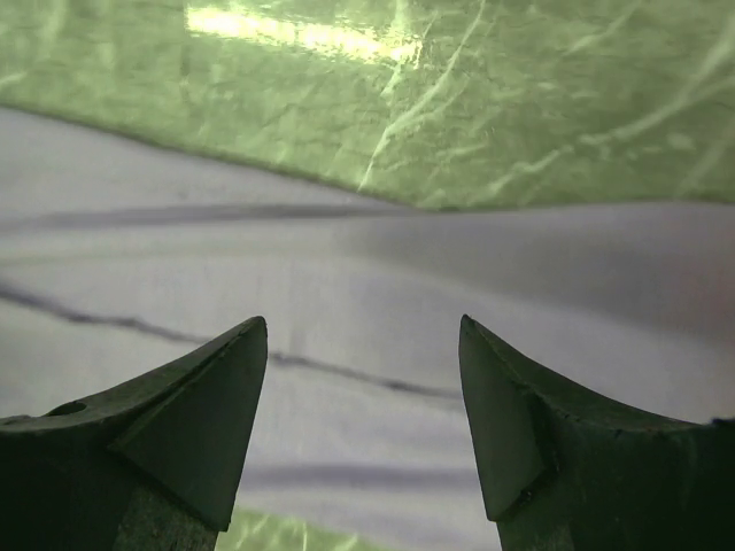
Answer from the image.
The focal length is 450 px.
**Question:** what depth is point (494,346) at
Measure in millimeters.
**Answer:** I'd say 114 mm.

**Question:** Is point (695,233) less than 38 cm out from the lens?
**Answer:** yep

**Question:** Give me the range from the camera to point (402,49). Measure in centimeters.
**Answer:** 17 cm from the camera.

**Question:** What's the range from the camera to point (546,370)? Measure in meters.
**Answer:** Looks like 0.10 m.

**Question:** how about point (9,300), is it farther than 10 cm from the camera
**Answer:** yep

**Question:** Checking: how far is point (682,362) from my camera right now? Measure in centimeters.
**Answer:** The camera is 19 cm from point (682,362).

